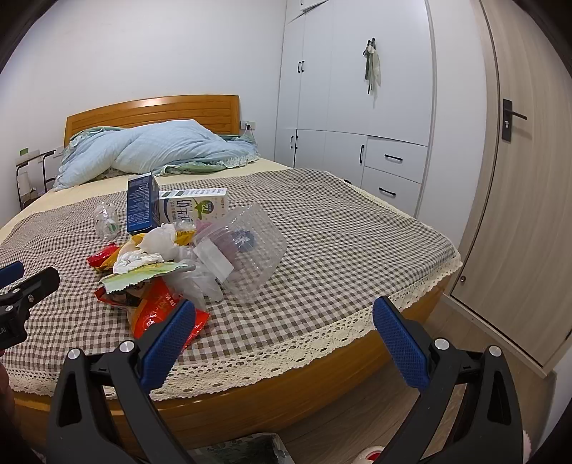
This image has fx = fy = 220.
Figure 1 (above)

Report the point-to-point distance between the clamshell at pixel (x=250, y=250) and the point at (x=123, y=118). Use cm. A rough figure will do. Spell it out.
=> two hundred three centimetres
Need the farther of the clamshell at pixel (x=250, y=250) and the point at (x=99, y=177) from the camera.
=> the point at (x=99, y=177)
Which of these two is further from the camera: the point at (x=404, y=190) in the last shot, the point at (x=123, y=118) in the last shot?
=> the point at (x=123, y=118) in the last shot
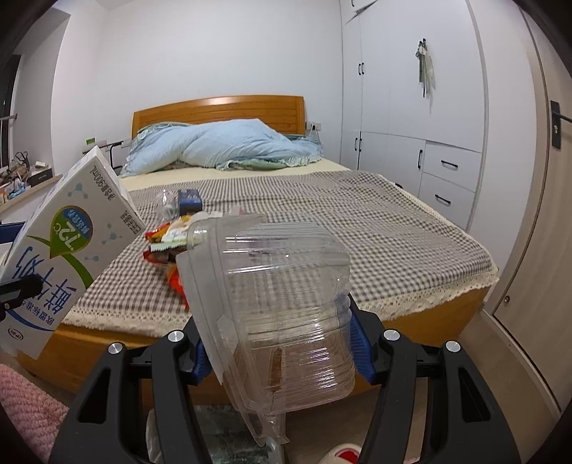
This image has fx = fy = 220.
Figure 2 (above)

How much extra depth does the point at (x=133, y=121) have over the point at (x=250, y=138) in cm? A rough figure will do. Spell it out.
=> thirty-eight centimetres
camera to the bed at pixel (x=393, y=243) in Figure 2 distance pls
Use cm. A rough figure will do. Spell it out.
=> forty-four centimetres
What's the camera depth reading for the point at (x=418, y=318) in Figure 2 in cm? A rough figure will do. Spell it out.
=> thirty-two centimetres
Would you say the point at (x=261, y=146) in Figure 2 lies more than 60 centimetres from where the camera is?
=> yes
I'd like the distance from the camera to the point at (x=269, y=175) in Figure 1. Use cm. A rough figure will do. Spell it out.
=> ninety-five centimetres
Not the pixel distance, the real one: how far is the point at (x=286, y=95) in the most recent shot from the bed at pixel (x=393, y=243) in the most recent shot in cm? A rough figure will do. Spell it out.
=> two hundred six centimetres
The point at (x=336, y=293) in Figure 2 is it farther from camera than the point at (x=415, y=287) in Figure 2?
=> no
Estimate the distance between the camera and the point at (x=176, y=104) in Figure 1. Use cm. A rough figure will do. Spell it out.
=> one hundred fifty-five centimetres
